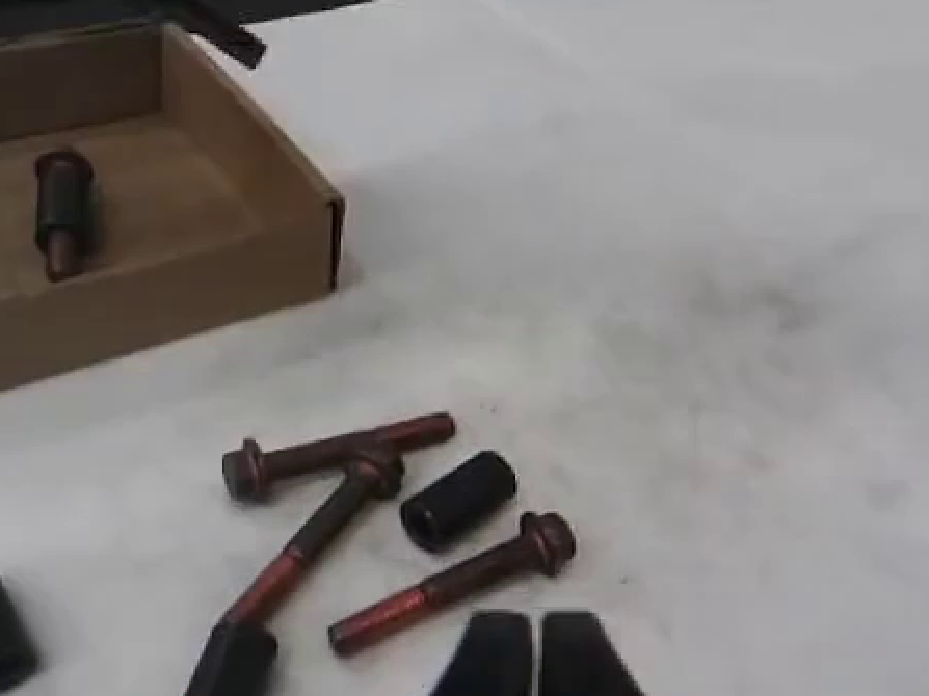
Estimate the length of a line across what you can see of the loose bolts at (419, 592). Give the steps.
Real size ≈ 7.3 cm
Edges: (329, 629), (570, 533)
Size in the image = sqrt((570 - 329)^2 + (629 - 533)^2) = 259 px
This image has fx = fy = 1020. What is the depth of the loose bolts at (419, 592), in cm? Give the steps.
Depth = focal length * real size / size in the image = 1020 * 7.3 / 259 = 28.7 cm
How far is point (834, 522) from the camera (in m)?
0.333
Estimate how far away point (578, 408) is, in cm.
35.6
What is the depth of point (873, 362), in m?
0.398
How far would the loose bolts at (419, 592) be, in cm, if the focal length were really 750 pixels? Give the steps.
Depth = focal length * real size / size in the image = 750 * 7.3 / 259 = 21.1 cm
